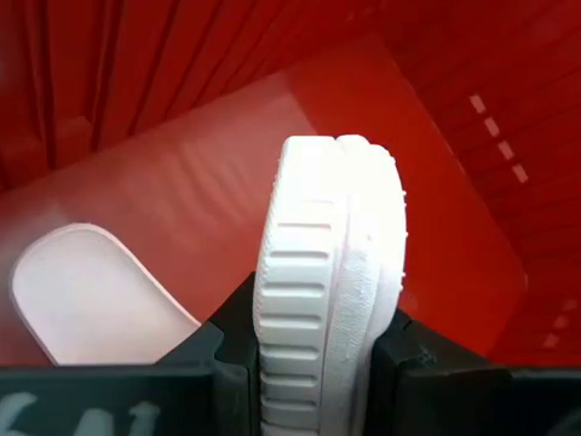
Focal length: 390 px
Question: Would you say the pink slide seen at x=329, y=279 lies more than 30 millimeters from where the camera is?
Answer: yes

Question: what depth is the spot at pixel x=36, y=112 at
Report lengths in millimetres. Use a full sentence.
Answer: The spot at pixel x=36, y=112 is at a depth of 195 millimeters.

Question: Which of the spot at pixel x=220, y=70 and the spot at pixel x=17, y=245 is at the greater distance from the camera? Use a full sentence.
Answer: When the spot at pixel x=220, y=70 and the spot at pixel x=17, y=245 are compared by camera distance, the farther is the spot at pixel x=220, y=70.

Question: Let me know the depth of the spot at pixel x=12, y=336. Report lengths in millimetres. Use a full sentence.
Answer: From the lens, the spot at pixel x=12, y=336 is about 237 millimeters away.

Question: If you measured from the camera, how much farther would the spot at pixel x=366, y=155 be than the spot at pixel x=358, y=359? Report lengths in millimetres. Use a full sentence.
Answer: Along the viewing axis, the spot at pixel x=366, y=155 lies beyond the spot at pixel x=358, y=359 by 27 millimeters.

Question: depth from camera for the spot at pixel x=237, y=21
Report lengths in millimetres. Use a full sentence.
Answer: The spot at pixel x=237, y=21 is at a depth of 246 millimeters.

